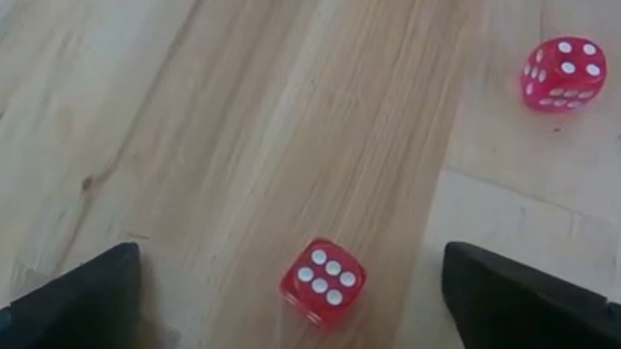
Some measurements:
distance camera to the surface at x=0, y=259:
103 mm
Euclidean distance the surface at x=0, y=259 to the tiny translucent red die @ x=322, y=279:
73 mm
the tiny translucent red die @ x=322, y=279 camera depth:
98 mm
